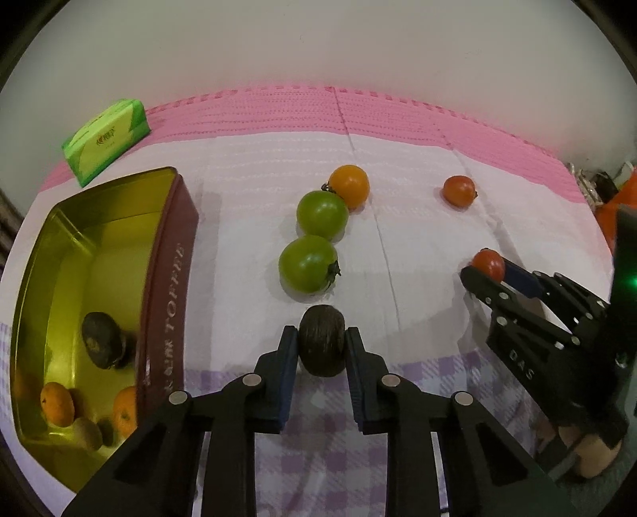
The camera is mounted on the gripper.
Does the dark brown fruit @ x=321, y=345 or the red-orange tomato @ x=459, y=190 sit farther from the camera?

The red-orange tomato.

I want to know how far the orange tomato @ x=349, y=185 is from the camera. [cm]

Roughly 17.4 cm.

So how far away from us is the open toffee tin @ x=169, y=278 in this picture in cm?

Roughly 12.8 cm.

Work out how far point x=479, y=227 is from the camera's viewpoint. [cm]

Roughly 20.1 cm.

